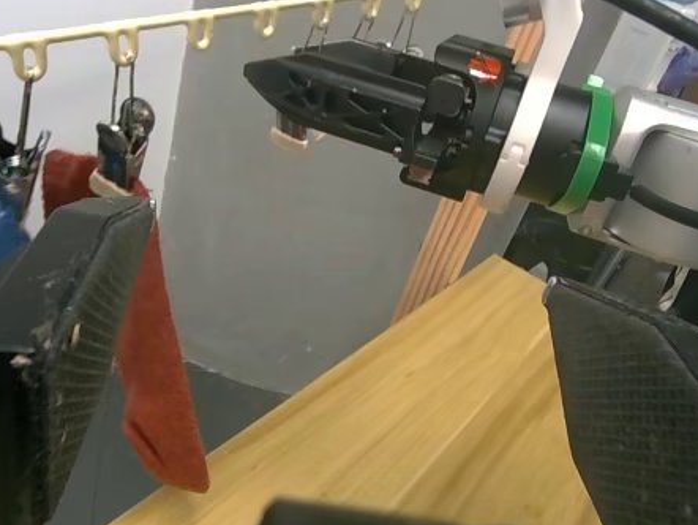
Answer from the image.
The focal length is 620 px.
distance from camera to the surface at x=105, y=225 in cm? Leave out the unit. 7.8
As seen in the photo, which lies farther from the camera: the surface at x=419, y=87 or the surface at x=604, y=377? surface at x=419, y=87
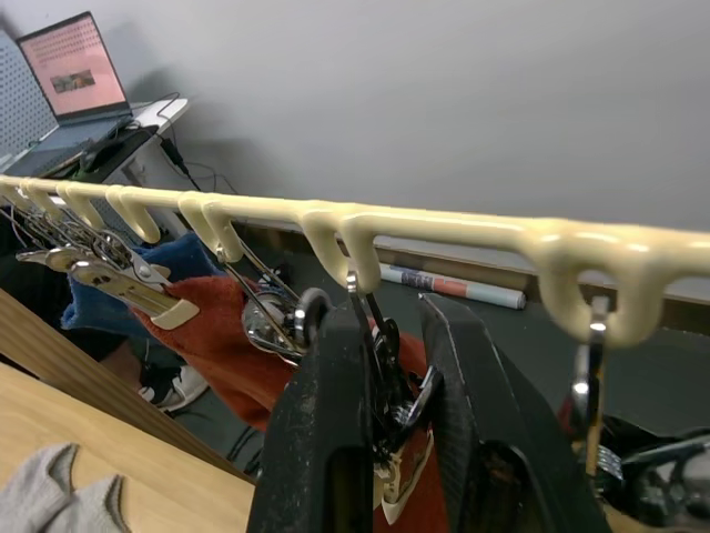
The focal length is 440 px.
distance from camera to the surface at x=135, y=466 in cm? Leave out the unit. 32.2
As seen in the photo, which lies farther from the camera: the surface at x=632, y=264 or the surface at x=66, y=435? surface at x=66, y=435
